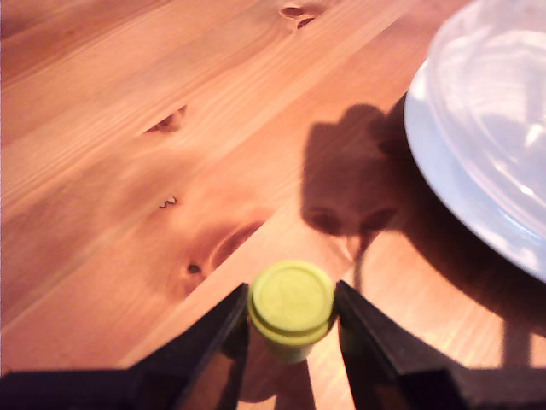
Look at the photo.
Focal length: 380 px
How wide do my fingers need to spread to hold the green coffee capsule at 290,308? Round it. 0.03 m.
